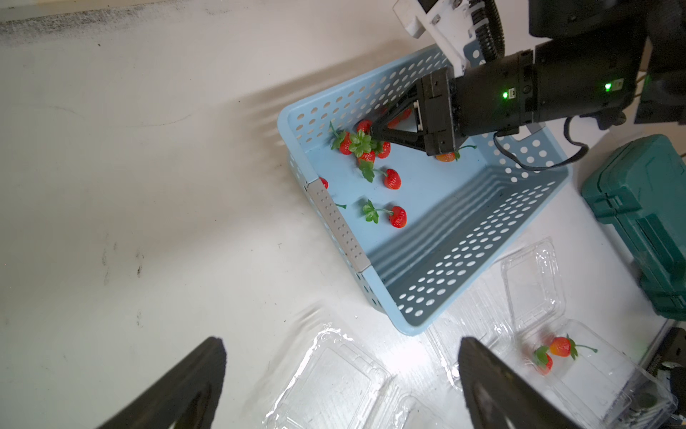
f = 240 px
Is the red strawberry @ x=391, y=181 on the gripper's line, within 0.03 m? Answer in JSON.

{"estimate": false}

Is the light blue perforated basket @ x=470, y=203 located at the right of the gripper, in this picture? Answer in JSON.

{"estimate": true}

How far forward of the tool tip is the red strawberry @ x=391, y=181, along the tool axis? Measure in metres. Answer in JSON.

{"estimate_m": 0.221}

